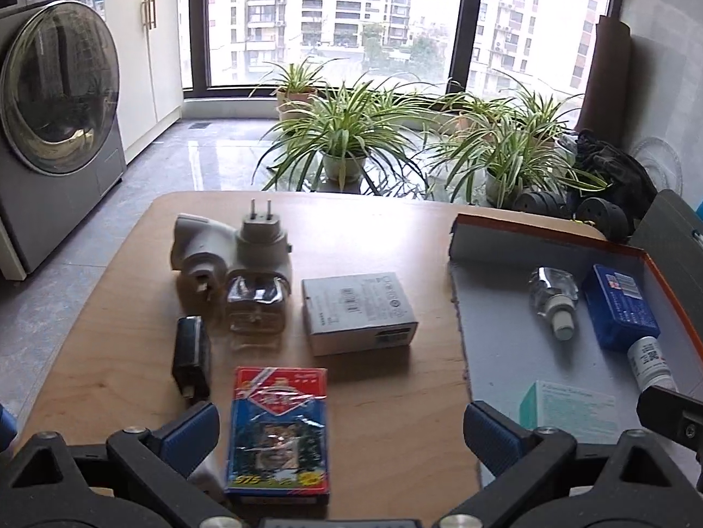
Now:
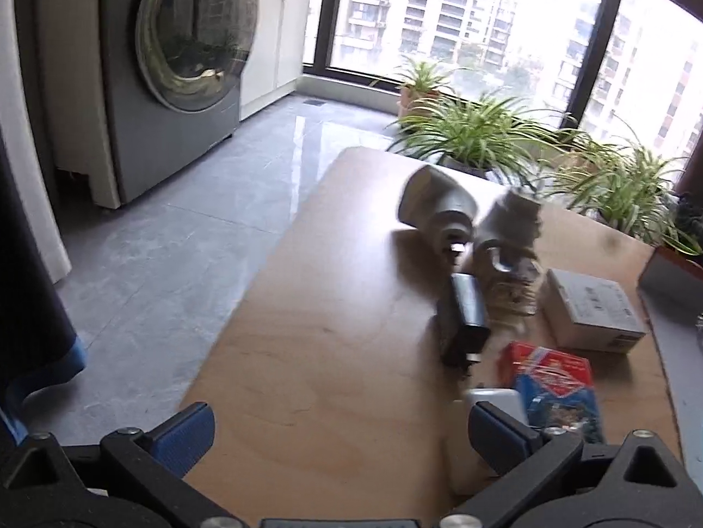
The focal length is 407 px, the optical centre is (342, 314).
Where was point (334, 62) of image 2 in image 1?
[213, 81]
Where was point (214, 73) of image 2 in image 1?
[83, 133]
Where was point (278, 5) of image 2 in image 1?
[144, 41]
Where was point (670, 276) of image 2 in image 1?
[485, 243]
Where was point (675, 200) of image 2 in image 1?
[573, 140]
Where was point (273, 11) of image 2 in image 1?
[140, 48]
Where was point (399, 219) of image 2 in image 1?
[171, 266]
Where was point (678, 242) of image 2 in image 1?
[580, 182]
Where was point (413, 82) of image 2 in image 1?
[286, 84]
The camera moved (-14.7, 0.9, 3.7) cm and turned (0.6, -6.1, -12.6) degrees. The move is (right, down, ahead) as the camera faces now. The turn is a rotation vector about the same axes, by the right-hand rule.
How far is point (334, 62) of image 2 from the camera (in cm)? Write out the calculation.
In image 1: (213, 81)
Lens distortion: too large to triangulate
Depth: about 166.6 cm
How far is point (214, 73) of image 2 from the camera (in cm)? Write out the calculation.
In image 1: (83, 133)
Lens distortion: too large to triangulate
Depth: about 90.7 cm
